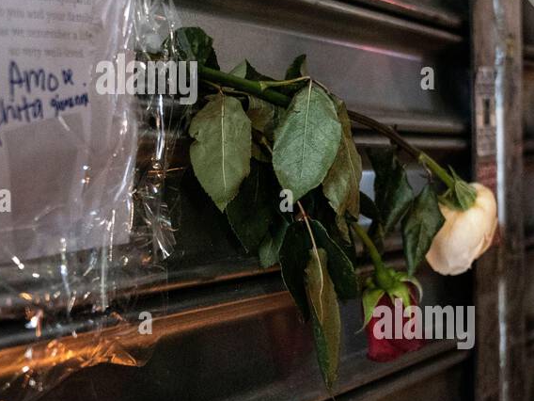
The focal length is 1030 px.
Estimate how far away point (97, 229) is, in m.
0.505
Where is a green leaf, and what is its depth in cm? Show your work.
Position in the image: (324, 315)
Edges: (316, 248), (333, 390)
Span in pixels = sqrt((333 - 316)^2 + (390 - 248)^2) = 143 px
True span ≈ 7.2 cm
Depth = focal length * true span / span in pixels = 1030 * 7.2 / 143 = 51.9 cm
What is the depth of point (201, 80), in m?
0.548
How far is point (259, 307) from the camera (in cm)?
65.5
